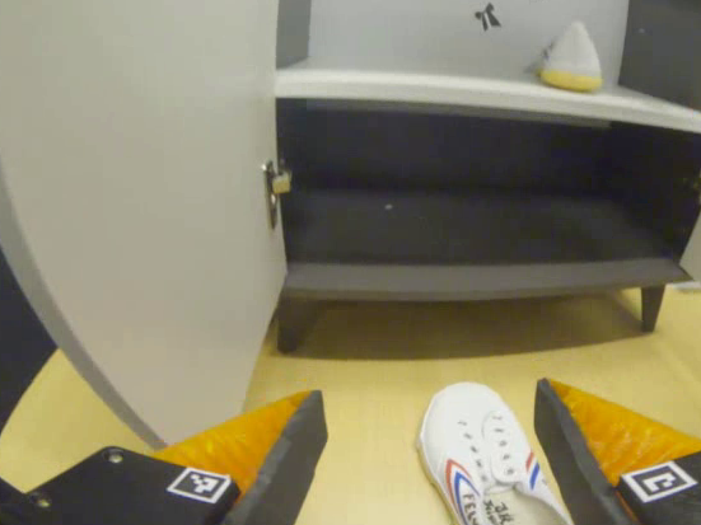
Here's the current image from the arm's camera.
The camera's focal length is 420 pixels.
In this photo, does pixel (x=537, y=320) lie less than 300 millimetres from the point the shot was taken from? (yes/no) No
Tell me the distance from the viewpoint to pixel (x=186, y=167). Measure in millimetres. 185
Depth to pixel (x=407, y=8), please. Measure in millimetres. 425
